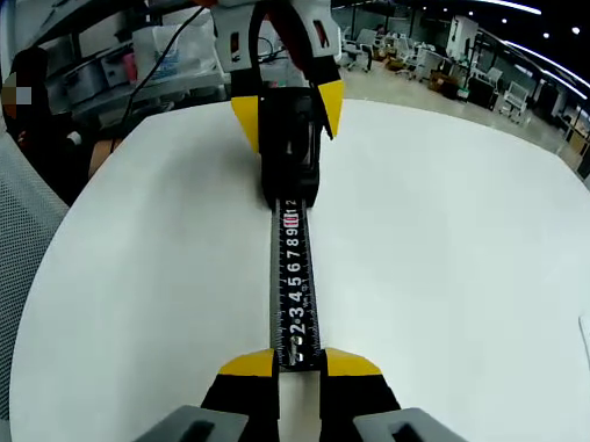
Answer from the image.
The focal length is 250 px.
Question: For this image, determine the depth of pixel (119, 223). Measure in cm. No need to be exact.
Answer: 19 cm.

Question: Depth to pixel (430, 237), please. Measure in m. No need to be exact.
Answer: 0.18 m.

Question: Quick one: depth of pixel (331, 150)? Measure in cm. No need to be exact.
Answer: 27 cm.

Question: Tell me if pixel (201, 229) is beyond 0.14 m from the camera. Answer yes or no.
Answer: Yes.

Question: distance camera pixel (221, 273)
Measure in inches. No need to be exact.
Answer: 6 in.

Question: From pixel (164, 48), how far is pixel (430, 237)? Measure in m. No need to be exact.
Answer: 0.97 m.

